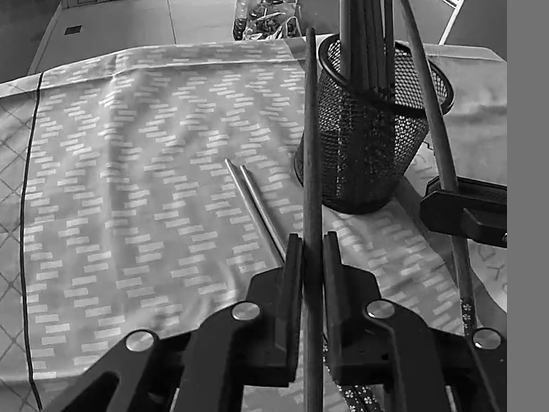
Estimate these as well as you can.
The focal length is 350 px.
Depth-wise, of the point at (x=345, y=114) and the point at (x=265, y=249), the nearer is the point at (x=345, y=114).
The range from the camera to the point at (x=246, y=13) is 1.53 meters.
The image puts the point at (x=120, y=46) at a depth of 1.60 meters.
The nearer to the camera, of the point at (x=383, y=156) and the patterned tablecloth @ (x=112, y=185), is the point at (x=383, y=156).
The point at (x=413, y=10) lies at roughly 0.70 meters from the camera.
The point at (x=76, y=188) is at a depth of 0.22 meters.
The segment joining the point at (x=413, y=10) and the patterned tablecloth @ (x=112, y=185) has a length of 0.83 meters.
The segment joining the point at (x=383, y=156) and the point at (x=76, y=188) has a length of 0.21 meters.
